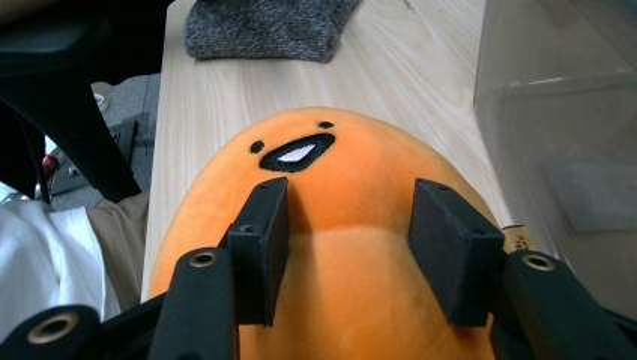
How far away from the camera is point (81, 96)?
0.393 metres

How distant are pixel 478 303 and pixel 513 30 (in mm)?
155

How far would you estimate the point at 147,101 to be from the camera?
1.521m

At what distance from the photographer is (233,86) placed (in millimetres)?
301

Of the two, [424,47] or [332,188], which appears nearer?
[332,188]

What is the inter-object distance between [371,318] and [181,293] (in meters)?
0.048

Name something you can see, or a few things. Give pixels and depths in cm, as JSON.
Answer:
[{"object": "plush", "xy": [331, 248], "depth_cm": 9.5}]

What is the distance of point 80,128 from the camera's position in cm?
41.8

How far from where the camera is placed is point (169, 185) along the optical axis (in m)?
0.242

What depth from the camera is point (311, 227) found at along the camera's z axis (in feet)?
0.326

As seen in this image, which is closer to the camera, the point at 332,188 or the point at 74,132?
the point at 332,188

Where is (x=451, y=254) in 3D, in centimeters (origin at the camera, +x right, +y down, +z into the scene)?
(3.1, 1.7, 7.6)

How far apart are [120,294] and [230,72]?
9.07 inches

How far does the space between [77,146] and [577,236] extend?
21.03 inches

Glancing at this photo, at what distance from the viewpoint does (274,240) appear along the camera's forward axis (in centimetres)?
7.8

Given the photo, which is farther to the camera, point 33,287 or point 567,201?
point 33,287

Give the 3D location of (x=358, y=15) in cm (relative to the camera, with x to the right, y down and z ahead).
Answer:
(4.1, -17.0, 33.6)

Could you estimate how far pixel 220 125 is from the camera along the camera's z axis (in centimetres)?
27.1
